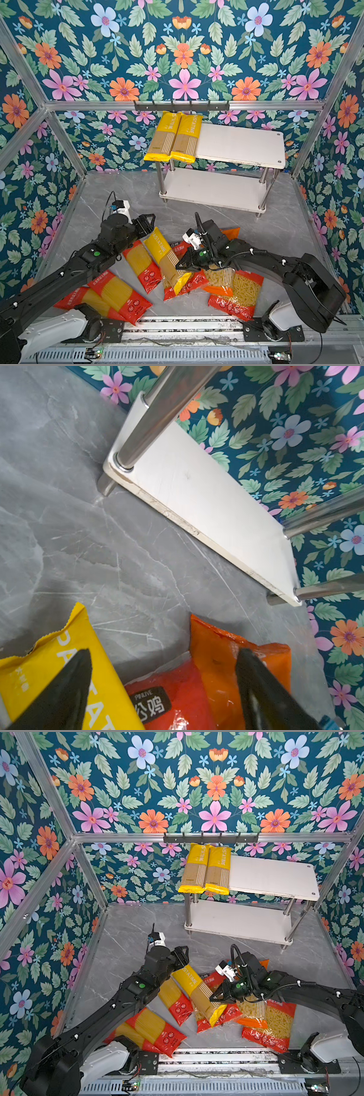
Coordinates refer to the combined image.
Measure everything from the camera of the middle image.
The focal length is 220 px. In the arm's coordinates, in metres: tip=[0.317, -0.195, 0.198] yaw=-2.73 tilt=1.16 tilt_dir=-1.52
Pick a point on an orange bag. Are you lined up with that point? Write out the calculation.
Orange bag: pixel (215, 653)
Spot straight below the gripper: (48, 672)
Offset right in the picture ~ 0.206 m
Offset up in the picture ~ 0.025 m
Picture right, in the arm's axes = (cos(yaw), sin(yaw)) = (cos(-2.73), sin(-2.73)) = (-0.916, -0.400)
Picture up, in the arm's axes = (-sin(yaw), cos(yaw)) = (0.400, -0.916)
Move = offset right * picture right + offset up * picture up = 0.206 * (-0.916, -0.400) + 0.025 * (0.400, -0.916) = (-0.179, -0.105) m
New position = tip + move = (0.317, -0.195) + (-0.179, -0.105) = (0.138, -0.300) m
Distance to move = sqrt((-0.179)**2 + (-0.105)**2) = 0.208 m
Lined up (within 0.02 m)? 0.208 >= 0.02, so no
